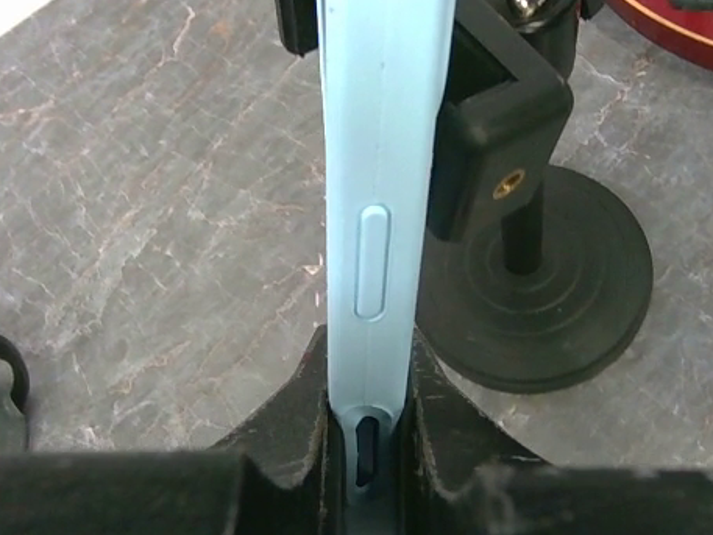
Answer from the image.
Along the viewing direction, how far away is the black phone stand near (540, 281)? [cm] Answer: 26.7
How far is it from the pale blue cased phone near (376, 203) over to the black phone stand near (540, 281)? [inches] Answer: 8.4
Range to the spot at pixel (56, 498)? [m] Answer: 0.034
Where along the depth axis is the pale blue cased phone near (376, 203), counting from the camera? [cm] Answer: 7.1
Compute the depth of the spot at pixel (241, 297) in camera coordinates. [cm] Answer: 32.8
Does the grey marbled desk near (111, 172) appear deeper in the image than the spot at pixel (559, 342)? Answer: Yes
